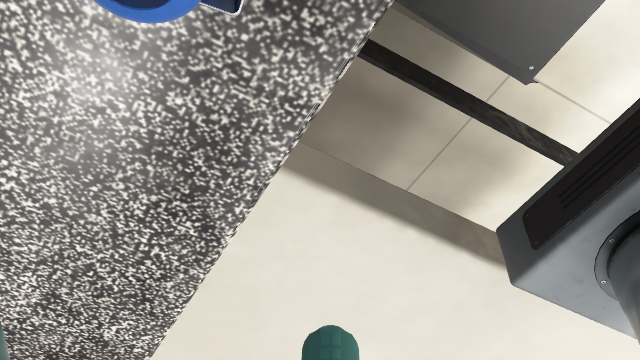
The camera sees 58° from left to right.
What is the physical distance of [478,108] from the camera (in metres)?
1.207

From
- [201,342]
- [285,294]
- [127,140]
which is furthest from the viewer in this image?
[201,342]

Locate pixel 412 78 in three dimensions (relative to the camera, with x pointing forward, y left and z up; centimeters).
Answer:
(113.8, -18.0, 19.8)

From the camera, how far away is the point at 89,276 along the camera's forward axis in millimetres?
699

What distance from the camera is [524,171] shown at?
1734mm

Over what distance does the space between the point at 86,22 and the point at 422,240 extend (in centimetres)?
49.8

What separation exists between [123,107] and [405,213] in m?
0.403

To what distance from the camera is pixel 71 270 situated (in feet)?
2.272

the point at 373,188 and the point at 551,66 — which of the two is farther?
the point at 551,66

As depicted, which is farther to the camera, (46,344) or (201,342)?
(201,342)

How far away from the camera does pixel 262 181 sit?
0.595 meters

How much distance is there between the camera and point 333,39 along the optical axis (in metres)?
0.490

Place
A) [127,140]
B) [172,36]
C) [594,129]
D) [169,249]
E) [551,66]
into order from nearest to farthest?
[172,36], [127,140], [169,249], [551,66], [594,129]

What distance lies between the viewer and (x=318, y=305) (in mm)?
886

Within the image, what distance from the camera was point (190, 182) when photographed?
598 mm

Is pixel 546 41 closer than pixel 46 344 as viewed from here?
No

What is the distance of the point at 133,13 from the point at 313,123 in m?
1.284

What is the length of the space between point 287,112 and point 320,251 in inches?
12.39

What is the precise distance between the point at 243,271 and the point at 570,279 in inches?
17.54

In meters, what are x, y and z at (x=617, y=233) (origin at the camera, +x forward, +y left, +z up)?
(0.529, -0.270, -0.049)

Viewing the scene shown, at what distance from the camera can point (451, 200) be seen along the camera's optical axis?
5.961ft

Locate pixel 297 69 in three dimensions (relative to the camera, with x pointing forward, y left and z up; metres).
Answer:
(0.510, 0.020, 0.097)

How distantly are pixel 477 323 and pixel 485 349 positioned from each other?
74 mm
